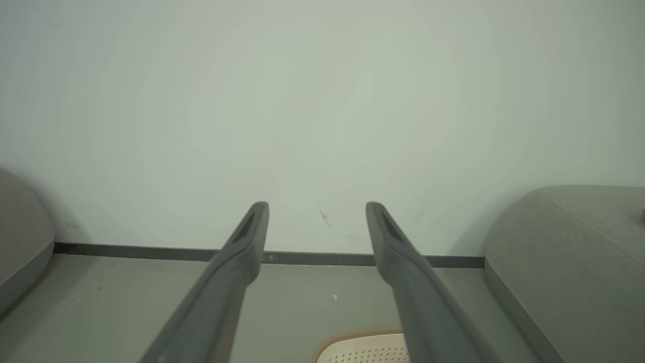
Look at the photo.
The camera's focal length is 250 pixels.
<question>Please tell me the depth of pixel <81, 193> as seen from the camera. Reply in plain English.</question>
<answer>Its depth is about 62.5 centimetres.</answer>
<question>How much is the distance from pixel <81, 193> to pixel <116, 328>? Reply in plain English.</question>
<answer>Just about 37.0 centimetres.</answer>
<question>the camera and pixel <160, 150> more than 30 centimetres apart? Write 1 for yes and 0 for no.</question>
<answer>1</answer>
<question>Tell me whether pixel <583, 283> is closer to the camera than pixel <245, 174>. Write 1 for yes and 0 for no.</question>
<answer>1</answer>
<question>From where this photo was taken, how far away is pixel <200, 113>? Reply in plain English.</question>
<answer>I'd say 52.8 centimetres.</answer>
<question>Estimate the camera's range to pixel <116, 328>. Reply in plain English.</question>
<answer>Looks like 51.7 centimetres.</answer>
